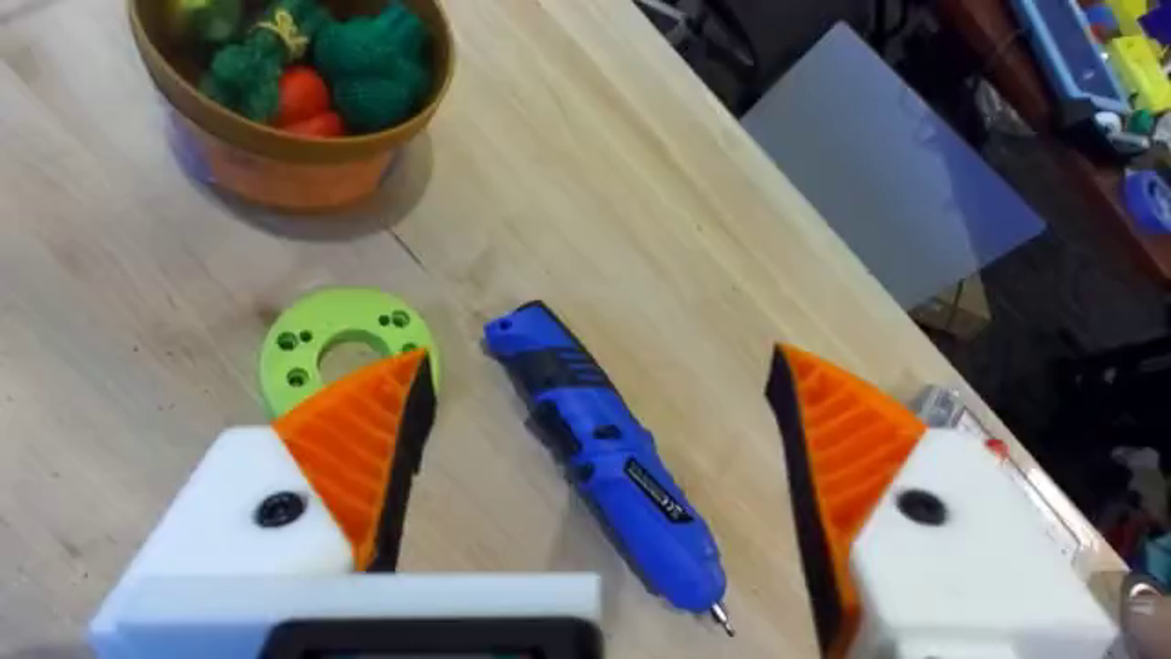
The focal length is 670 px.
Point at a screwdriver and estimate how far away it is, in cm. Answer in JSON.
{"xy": [604, 449], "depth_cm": 37.3}
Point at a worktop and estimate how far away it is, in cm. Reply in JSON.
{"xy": [110, 367], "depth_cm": 31.3}
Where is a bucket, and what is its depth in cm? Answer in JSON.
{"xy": [291, 156], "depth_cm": 30.0}
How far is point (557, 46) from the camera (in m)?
0.517
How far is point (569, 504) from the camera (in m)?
0.393
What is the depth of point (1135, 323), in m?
2.602
